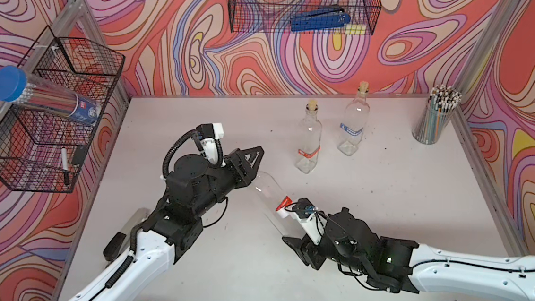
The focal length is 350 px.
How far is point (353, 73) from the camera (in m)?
1.202
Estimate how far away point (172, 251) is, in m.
0.552
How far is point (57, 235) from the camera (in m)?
0.883
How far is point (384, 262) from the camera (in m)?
0.599
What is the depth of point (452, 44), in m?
1.109
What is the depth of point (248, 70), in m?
1.185
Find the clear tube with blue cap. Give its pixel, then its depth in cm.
(11, 83), 63.8 cm
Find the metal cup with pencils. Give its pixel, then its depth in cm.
(427, 129), 105.7 cm
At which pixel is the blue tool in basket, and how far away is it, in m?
(321, 19), 0.922 m
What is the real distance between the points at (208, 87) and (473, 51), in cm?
89.2
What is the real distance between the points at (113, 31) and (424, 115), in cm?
97.4
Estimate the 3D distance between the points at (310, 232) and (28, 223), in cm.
64.3
